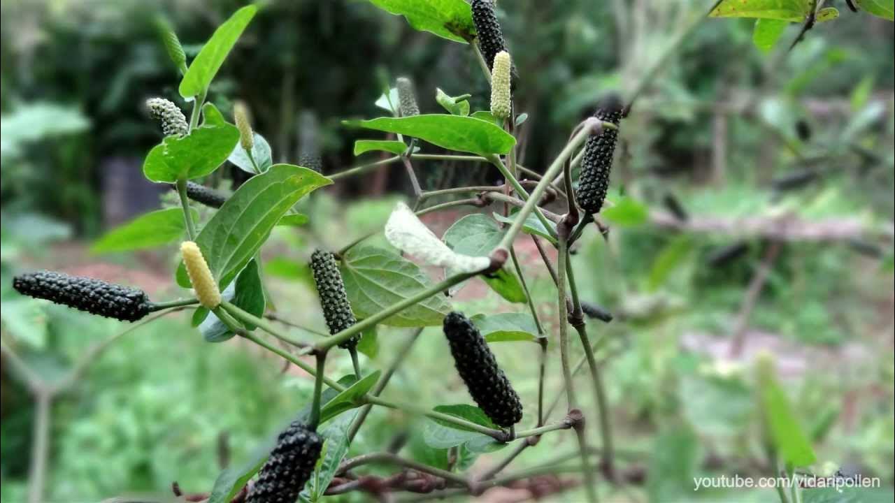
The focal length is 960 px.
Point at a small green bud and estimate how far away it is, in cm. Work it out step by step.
Location: (501, 86)
Opposite edges: (500, 118), (502, 51)
Apparent size = √((502 − 500)² + (118 − 51)²) = 67 px
Physical size ≈ 1.8 cm
Distance = focal length × physical size / apparent size = 960 × 1.8 / 67 = 25.8 cm
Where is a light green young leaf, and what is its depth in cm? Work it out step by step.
Location: (446, 131)
Opposite edges: (344, 121), (514, 142)
Apparent size = √((514 − 344)² + (142 − 121)²) = 171 px
Physical size ≈ 4.1 cm
Distance = focal length × physical size / apparent size = 960 × 4.1 / 171 = 23.0 cm
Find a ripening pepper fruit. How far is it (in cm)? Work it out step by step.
Location: (86, 293)
Opposite edges: (12, 279), (149, 308)
Apparent size = √((149 − 12)² + (308 − 279)²) = 140 px
Physical size ≈ 3.3 cm
Distance = focal length × physical size / apparent size = 960 × 3.3 / 140 = 22.6 cm
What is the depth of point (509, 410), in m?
0.227
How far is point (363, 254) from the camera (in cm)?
28.3
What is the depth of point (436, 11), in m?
0.266
